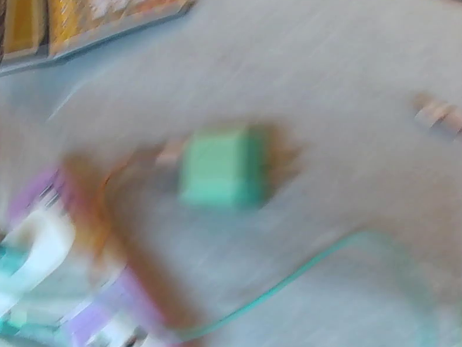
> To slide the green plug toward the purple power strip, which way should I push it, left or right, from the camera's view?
left
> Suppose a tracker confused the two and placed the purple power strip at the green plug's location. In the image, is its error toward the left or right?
right
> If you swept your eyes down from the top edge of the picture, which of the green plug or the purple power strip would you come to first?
the green plug
